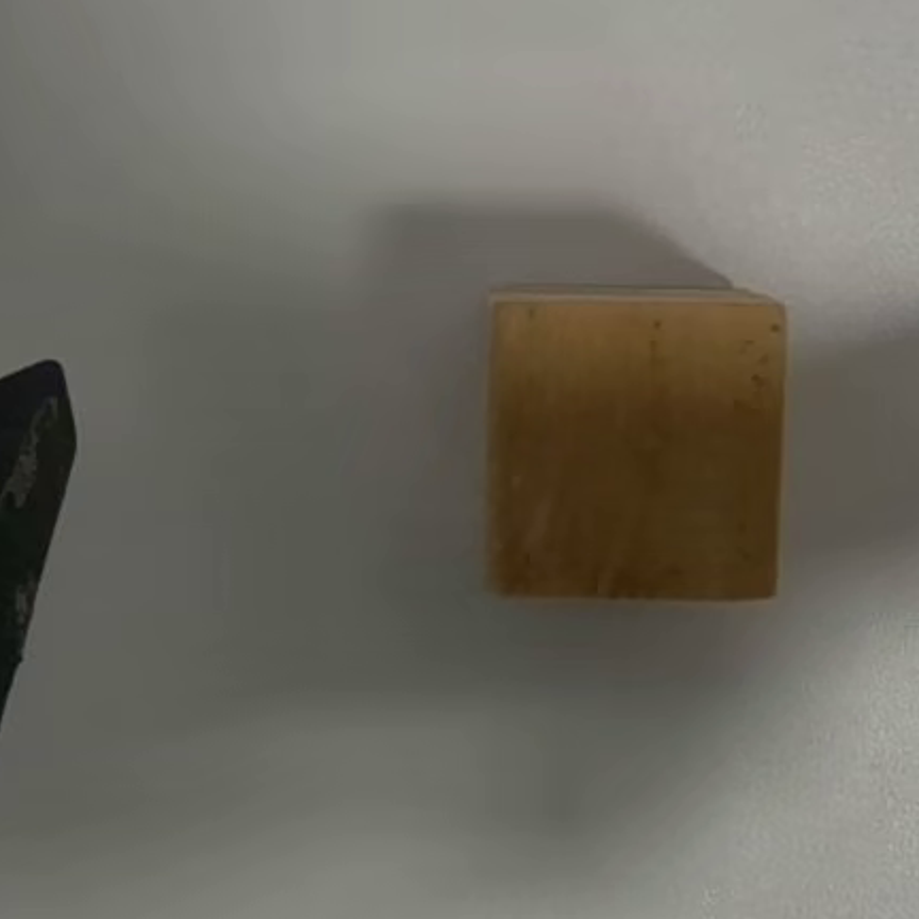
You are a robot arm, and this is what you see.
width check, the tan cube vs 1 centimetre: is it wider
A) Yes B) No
A
